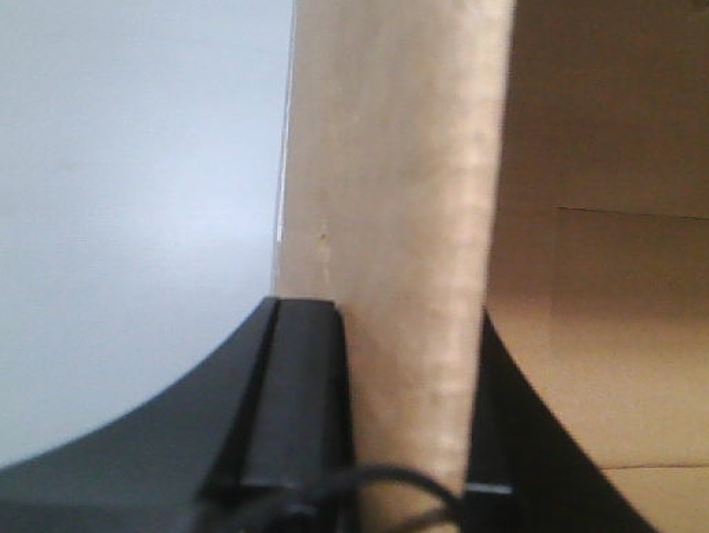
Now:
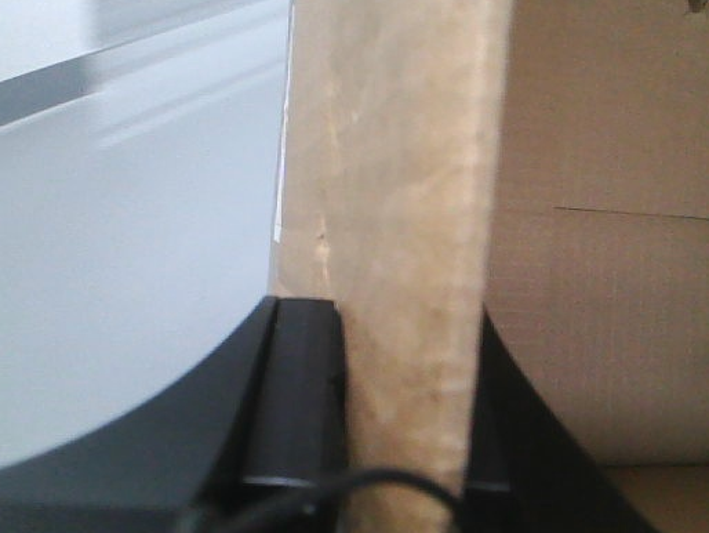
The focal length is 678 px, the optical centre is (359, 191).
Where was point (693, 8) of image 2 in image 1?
[696, 7]
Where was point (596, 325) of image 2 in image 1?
[600, 327]
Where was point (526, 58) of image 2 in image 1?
[529, 59]
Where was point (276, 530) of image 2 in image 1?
on the gripper
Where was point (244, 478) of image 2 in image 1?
on the gripper
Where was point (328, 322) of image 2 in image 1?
on the gripper
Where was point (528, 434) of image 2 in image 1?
on the gripper
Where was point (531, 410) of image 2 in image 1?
on the gripper
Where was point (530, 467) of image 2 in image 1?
on the gripper
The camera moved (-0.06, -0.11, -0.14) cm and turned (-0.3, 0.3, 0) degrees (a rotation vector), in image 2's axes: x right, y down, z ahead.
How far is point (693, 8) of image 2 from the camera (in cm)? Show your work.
Match in image 1: (696, 7)
Lens distortion: small
With the camera's turn undone = (696, 7) rotated by (0.3, -0.3, 0) degrees = (692, 4)
Shift in y = 4 - 8 = -4 px, too small to triangulate
Depth by eye ~ 35.1 cm
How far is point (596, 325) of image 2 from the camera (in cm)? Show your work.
Match in image 1: (600, 327)
Lens distortion: small
With the camera's turn undone = (600, 327) rotated by (0.3, -0.3, 0) degrees = (596, 323)
Shift in y = 323 - 325 = -2 px, too small to triangulate
Depth by eye ~ 33.8 cm
